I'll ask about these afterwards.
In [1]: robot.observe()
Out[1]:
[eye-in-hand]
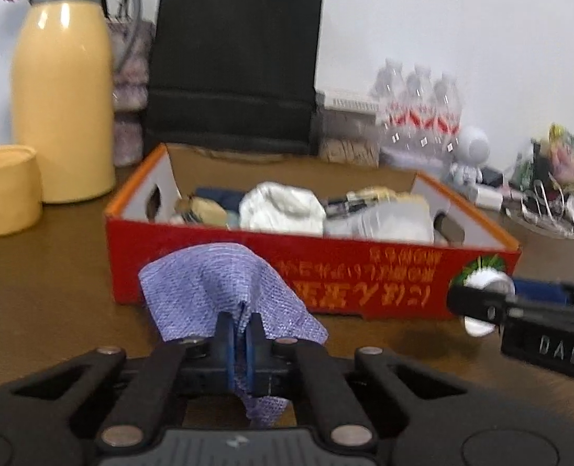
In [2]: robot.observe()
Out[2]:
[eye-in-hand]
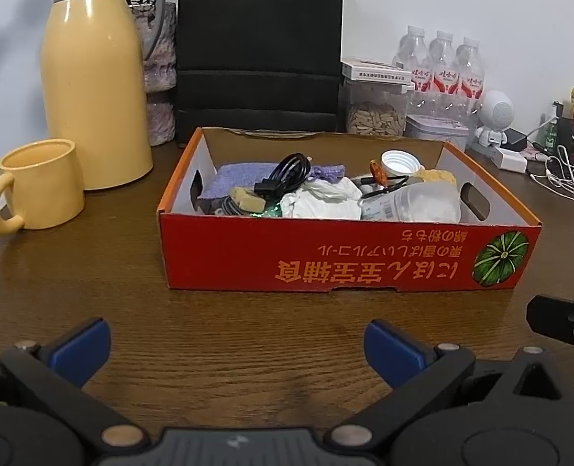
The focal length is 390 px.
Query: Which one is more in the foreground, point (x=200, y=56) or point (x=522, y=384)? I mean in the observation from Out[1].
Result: Point (x=522, y=384)
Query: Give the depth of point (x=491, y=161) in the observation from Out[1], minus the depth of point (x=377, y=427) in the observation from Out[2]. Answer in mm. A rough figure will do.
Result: 731 millimetres
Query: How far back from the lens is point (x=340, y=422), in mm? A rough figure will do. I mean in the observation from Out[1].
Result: 66 millimetres
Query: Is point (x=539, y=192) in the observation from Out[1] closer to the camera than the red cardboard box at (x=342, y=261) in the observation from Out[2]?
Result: No
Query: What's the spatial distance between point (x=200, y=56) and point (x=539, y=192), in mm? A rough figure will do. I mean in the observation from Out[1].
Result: 747 millimetres
